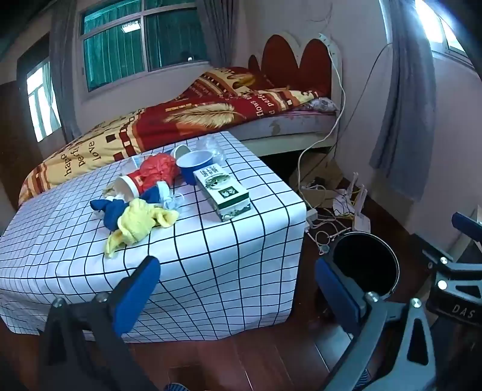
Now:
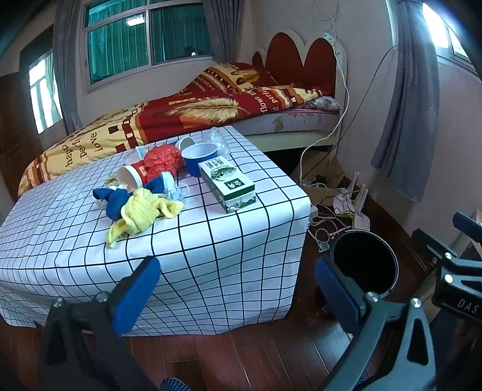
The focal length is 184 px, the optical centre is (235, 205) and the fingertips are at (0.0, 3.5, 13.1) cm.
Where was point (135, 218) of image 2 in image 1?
[131, 229]
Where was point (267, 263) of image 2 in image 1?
[265, 269]
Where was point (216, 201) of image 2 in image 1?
[211, 209]
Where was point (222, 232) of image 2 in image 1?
[217, 241]
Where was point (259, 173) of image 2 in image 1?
[255, 179]
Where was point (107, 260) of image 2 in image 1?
[106, 270]
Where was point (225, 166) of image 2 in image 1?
[219, 174]
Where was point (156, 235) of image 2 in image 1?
[153, 244]
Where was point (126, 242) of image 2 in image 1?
[124, 252]
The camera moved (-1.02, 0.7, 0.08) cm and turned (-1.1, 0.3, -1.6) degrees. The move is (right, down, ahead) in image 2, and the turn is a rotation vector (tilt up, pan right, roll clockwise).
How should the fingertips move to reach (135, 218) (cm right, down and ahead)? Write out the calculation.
Same point in image 1: (131, 229)
Lens distortion: too large to triangulate
Estimated depth: about 24.3 cm
Right of the camera: about -14.8 cm
Down from the camera: about 2.0 cm
From the fingertips = (right, down, depth) - fingertips = (-14.8, 2.0, 24.3) - (0.0, 3.5, 13.1) = (-14.8, -1.5, 11.2) cm
Is that point where the fingertips would close? no
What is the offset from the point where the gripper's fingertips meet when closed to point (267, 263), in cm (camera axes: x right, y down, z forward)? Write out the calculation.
Same point in image 1: (265, 269)
Lens distortion: small
Without the rotation = (265, 269) rotated by (1.1, -0.3, 1.6) degrees = (262, 266)
Parallax in x = 262 - 267 = -5 px, too small to triangulate
Estimated depth: about 35.4 cm
Right of the camera: about 6.4 cm
Down from the camera: about 11.8 cm
From the fingertips = (right, down, depth) - fingertips = (6.4, 11.8, 35.4) - (0.0, 3.5, 13.1) = (6.4, 8.3, 22.3) cm
Is that point where the fingertips would close? no
